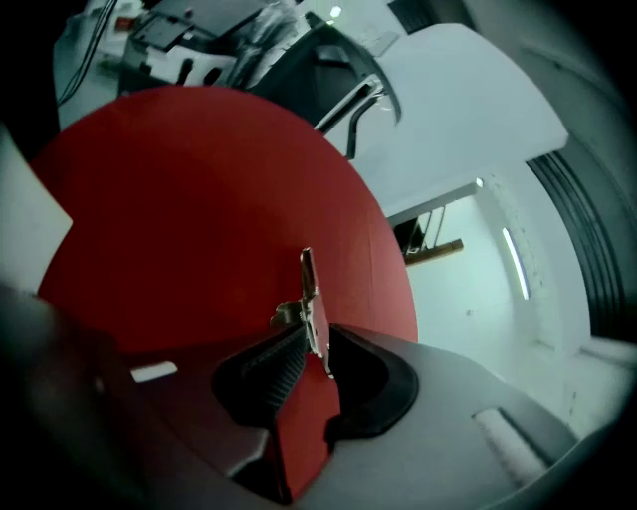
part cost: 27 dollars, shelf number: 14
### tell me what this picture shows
a fisheye view of a black-tipped gripper with a small metal piece between its fingers, over a round red surface in a white room with some dark equipment and a pale table behind.

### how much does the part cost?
the part costs 27 dollars.

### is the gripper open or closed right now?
mostly closed, around something

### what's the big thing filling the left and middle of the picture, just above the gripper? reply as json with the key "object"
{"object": "round red surface"}

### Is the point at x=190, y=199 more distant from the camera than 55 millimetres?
yes

